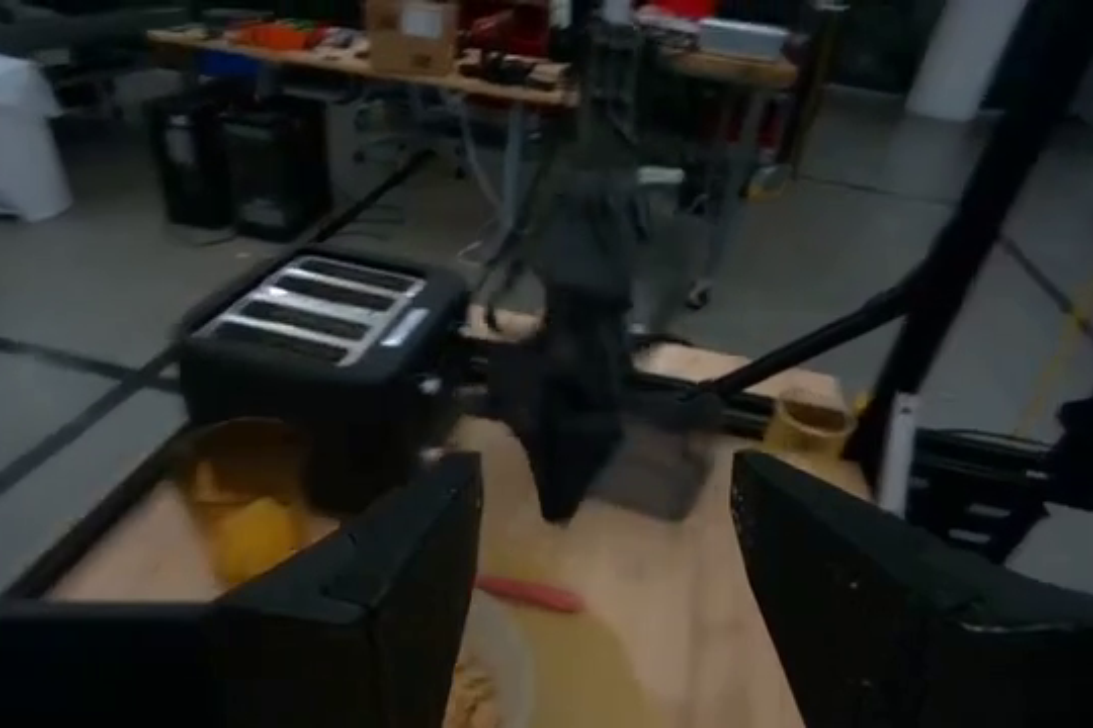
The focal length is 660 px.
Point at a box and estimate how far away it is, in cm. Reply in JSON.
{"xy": [419, 57], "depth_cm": 273.1}
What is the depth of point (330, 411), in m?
0.560
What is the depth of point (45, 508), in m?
1.638
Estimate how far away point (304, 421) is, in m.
0.572
